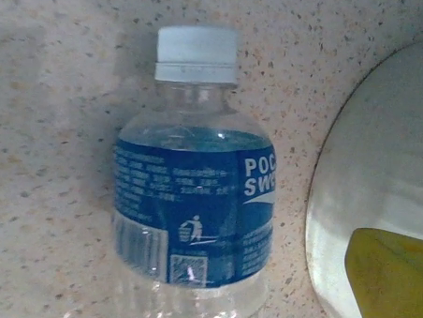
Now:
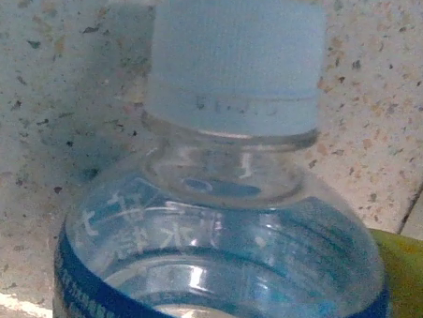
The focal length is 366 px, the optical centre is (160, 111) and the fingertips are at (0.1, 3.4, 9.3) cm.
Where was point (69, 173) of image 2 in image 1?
[107, 129]
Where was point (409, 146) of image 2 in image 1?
[311, 116]
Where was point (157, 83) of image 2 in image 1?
[161, 64]
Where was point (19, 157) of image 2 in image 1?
[79, 119]
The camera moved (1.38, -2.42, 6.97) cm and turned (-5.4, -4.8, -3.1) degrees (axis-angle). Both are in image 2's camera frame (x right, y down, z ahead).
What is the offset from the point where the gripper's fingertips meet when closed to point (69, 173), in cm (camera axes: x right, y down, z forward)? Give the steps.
Same point in image 1: (107, 129)
Lens distortion: small
With the camera's turn undone = (107, 129) rotated by (5.4, 4.8, 3.1) degrees = (138, 92)
Parallax in y = 92 − 173 = -81 px
Pixels from centre = 92 − 111 = -19 px
Depth = (focal length × move down − pixels from centre × move ahead) / parallax = (366 × (-2.42) − (-19) × 6.97) / (-81) = (-885.72 − (-132.43)) / (-81) = -753.29 / (-81) = 9.3 cm
Right of the camera = (x − centre x) × depth / focal length = (69 − 160) × 9.3 / 366 = -2.3 cm
Down from the camera = (y − centre y) × depth / focal length = (173 − 111) × 9.3 / 366 = 1.6 cm
Offset = (right, down, depth) − fingertips = (-2.3, 1.6, 9.3) − (0.1, 3.4, 9.3) = (-2.4, -1.8, 0.0) cm
Between the fingers? maybe
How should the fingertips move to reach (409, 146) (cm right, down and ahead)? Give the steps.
Same point in image 1: (311, 116)
Lens distortion: small
With the camera's turn undone = (311, 116) rotated by (5.4, 4.8, 3.1) degrees = (349, 90)
Parallax in x = 349 − 409 = -60 px
Pixels from centre = 349 − 160 = 189 px
Depth = (focal length × move right − pixels from centre × move ahead) / parallax = (366 × 1.38 − 189 × 6.97) / (-60) = (505.08 − 1317.33) / (-60) = -812.25 / (-60) = 13.5 cm
Right of the camera = (x − centre x) × depth / focal length = (409 − 160) × 13.5 / 366 = 9.2 cm
Down from the camera = (y − centre y) × depth / focal length = (146 − 111) × 13.5 / 366 = 1.3 cm
Offset = (right, down, depth) − fingertips = (9.2, 1.3, 13.5) − (0.1, 3.4, 9.3) = (9.1, -2.1, 4.2) cm
Between the fingers? no
